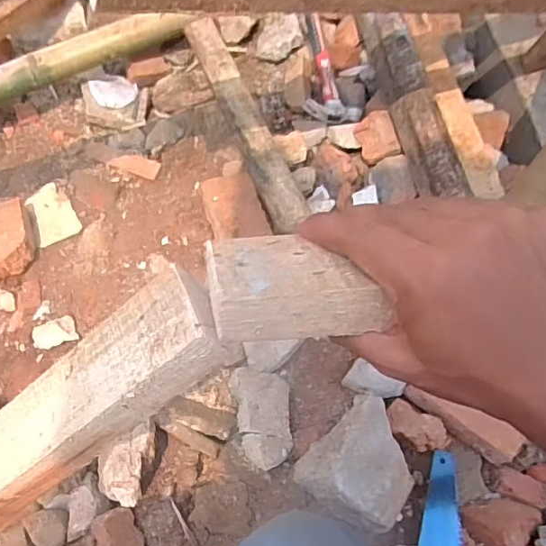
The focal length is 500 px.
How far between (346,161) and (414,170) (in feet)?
0.355

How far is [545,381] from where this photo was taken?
0.247 meters

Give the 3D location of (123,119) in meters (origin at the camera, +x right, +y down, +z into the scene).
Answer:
(-0.295, -0.278, 1.003)

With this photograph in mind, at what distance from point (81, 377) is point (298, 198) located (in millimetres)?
603

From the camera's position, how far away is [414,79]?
0.959 meters

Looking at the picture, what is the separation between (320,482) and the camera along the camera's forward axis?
0.621 meters

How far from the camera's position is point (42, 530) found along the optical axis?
615mm

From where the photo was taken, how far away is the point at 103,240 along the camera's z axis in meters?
0.885

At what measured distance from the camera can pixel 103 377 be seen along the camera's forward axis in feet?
0.844

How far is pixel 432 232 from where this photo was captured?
25.4 cm

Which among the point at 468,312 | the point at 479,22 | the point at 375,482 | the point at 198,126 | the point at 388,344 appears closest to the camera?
the point at 468,312

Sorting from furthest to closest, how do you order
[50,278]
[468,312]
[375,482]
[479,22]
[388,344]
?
[479,22] → [50,278] → [375,482] → [388,344] → [468,312]

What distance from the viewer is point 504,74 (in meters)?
1.038

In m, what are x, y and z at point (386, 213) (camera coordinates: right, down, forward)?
(0.052, -0.024, 0.280)

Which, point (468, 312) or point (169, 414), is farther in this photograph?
point (169, 414)

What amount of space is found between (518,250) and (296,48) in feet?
3.064

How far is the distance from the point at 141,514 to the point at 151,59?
834mm

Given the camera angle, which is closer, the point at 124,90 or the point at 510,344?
the point at 510,344

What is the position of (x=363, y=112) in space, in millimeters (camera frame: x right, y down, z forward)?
(137, -258, 1002)

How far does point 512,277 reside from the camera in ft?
0.799

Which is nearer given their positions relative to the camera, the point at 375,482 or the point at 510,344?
the point at 510,344

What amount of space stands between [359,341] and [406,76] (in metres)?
0.786

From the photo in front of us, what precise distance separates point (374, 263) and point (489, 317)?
0.177ft
